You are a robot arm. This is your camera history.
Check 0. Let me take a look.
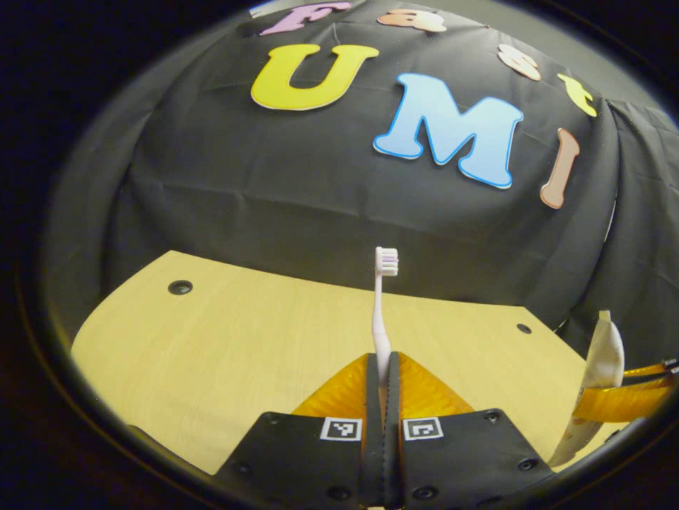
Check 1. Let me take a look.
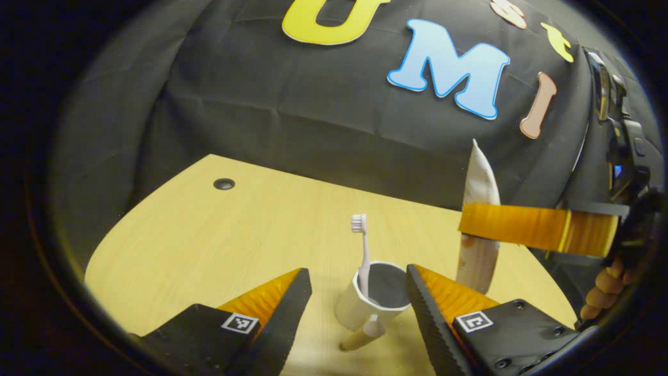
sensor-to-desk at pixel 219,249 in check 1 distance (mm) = 298
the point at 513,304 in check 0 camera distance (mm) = 551
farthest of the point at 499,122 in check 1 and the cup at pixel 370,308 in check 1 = point at 499,122 in check 1
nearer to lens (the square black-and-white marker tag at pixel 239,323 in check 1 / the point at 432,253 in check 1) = square black-and-white marker tag at pixel 239,323 in check 1
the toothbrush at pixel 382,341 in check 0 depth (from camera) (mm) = 137
